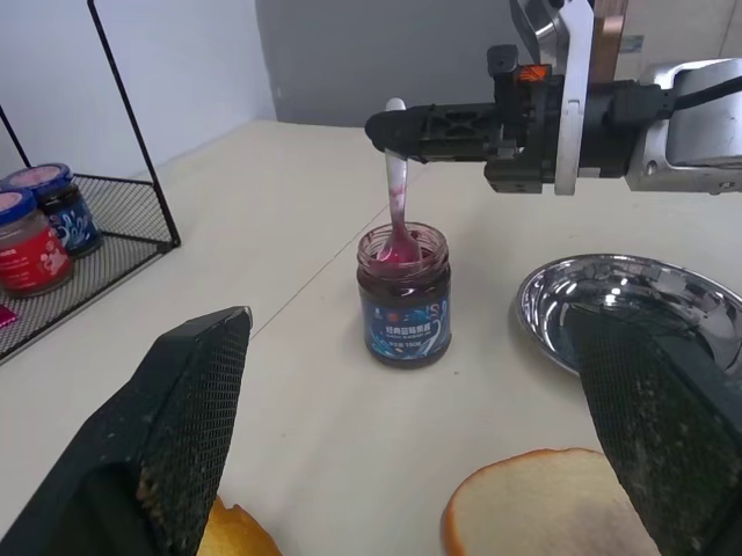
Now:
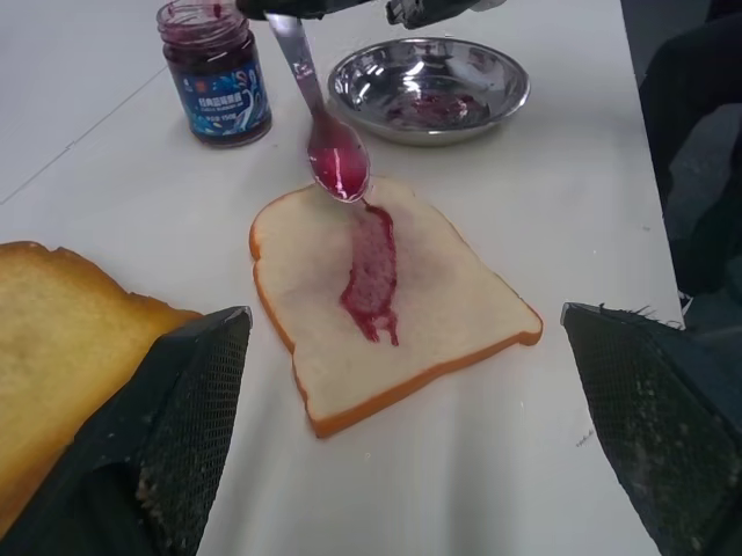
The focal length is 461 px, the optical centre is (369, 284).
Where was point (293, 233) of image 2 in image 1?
[496, 531]
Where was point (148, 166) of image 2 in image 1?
[320, 383]
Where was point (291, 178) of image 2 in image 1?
[479, 428]
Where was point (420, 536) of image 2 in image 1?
out of view
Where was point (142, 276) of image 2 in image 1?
[309, 552]
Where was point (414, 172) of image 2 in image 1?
hidden
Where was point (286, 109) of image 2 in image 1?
[465, 326]
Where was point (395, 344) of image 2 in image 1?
out of view
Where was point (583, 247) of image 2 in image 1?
out of view
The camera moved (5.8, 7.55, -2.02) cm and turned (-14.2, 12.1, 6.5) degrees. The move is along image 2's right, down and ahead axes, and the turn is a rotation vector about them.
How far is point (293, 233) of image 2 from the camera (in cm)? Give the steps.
In image 1: (496, 531)
Lens distortion: small
Without the rotation = (496, 531) rotated by (14.2, -12.1, -6.5) degrees = (406, 384)
Disparity in y = 384 − 233 = 151 px
Pixels from centre = 384 − 284 = 100 px
Depth = (focal length × move down − pixels from centre × move ahead) / disparity = (461 × 7.55 − 100 × (-2.02)) / 151 = (3480.55 − (-202)) / 151 = 3682.55 / 151 = 24.4 cm
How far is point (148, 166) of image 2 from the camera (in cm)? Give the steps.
In image 1: (320, 383)
Lens distortion: small
Without the rotation = (320, 383) rotated by (14.2, -12.1, -6.5) degrees = (225, 279)
Disparity in y = 279 − 166 = 113 px
Pixels from centre = 279 − 284 = -5 px
Depth = (focal length × move down − pixels from centre × move ahead) / disparity = (461 × 7.55 − (-5) × (-2.02)) / 113 = (3480.55 − 10.1) / 113 = 3470.45 / 113 = 30.7 cm
